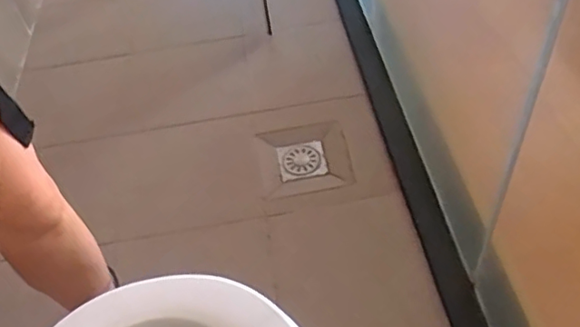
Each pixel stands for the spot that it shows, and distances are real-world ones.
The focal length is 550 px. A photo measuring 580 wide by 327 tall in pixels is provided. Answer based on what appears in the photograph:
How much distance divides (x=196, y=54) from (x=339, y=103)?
0.530 m

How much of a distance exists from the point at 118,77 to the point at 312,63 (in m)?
0.621

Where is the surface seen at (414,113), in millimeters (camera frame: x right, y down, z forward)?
(286, -114, 1268)

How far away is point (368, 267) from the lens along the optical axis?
1.082 meters

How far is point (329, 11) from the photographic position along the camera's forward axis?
1.626 m

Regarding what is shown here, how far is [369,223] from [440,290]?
20.5 cm

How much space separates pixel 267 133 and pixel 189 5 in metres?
0.684

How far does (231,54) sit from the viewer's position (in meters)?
1.602

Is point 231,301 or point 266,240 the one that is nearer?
point 231,301

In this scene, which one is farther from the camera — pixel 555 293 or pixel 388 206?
pixel 555 293

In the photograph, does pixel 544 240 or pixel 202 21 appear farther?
pixel 202 21

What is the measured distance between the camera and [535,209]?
52.19 inches

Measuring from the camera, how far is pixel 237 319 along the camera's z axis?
0.558 m

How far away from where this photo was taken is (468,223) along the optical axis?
3.411 feet

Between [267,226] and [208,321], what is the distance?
0.639 meters

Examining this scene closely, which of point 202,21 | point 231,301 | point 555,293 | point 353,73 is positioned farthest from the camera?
point 202,21

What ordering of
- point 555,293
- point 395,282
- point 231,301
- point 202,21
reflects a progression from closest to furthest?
point 231,301 < point 395,282 < point 555,293 < point 202,21

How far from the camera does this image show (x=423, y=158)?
3.904 ft

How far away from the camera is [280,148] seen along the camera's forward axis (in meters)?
1.301

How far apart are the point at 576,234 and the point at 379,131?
482 mm

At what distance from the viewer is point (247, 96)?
60.55 inches

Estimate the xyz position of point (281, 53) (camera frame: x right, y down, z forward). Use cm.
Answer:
(-2.4, -32.2, 162.0)

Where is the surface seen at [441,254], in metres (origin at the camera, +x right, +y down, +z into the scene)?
(0.284, 0.171, 1.034)
